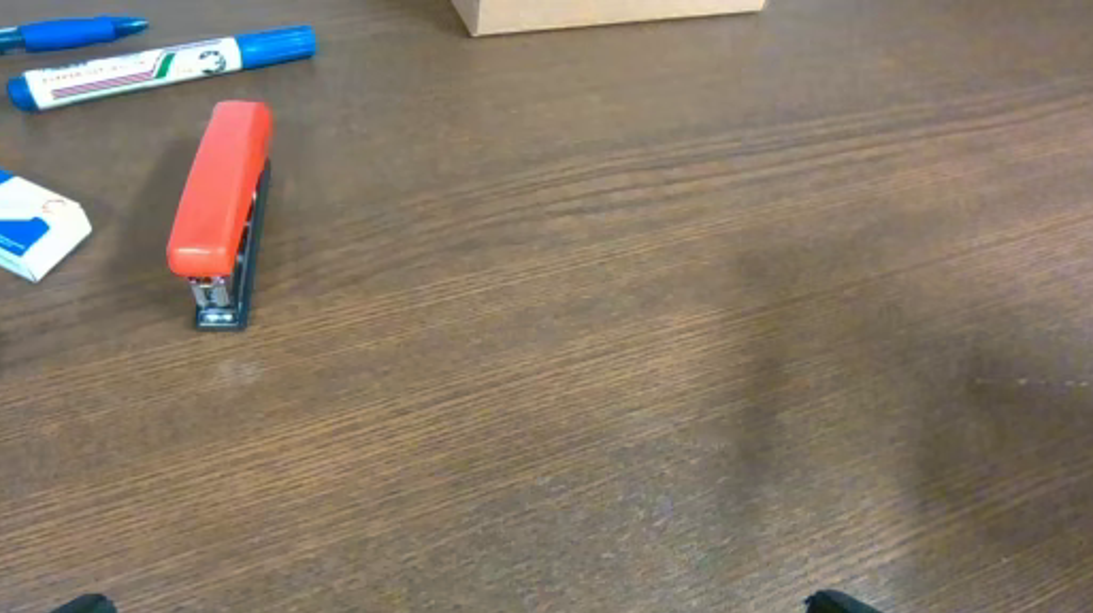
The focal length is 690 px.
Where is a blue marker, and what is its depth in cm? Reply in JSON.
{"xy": [45, 88], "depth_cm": 29.9}
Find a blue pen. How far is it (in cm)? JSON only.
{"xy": [64, 32], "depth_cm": 32.9}
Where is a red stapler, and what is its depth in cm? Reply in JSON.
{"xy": [216, 233], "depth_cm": 22.1}
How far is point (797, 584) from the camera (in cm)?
21.5
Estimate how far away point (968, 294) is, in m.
0.298
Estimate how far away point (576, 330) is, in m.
0.265
